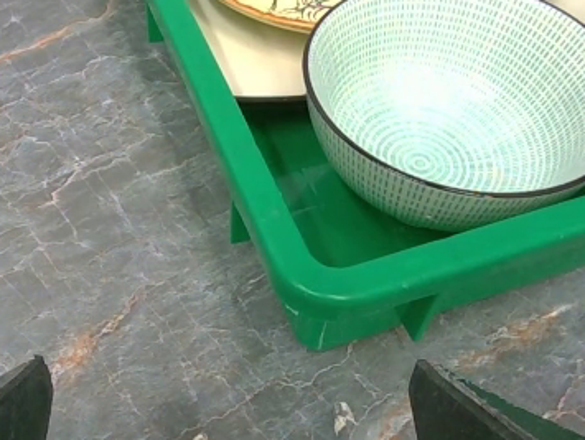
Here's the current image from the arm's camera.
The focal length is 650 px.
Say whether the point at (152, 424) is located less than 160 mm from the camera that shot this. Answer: No.
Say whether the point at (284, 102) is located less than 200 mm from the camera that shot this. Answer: No.
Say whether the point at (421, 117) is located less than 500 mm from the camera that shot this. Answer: Yes.
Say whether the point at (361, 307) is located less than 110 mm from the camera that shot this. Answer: No.
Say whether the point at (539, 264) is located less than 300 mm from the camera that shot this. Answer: Yes.
